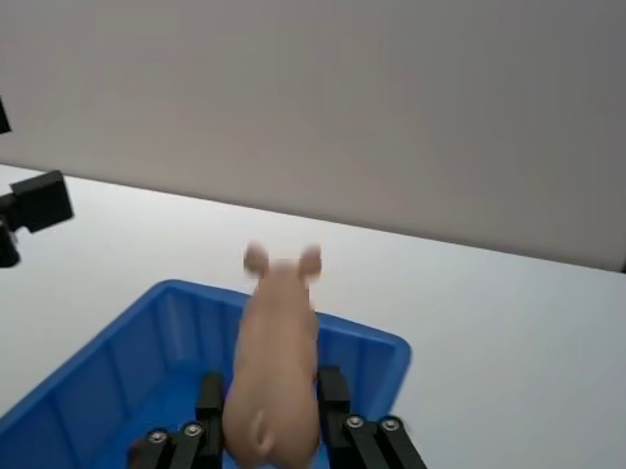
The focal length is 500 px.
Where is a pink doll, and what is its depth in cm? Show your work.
Position in the image: (278, 345)
Endpoints: (234, 363), (315, 365)
Apparent span = sqrt((315 - 234)^2 + (365 - 363)^2) = 81 px
Physical span: about 2.6 cm
Distance from the camera = focal length * physical span / apparent span = 500 * 2.6 / 81 = 16.0 cm
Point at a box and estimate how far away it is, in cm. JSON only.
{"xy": [233, 303], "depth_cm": 32.9}
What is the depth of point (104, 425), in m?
0.32
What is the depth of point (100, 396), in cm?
31.0
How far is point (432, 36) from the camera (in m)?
0.44
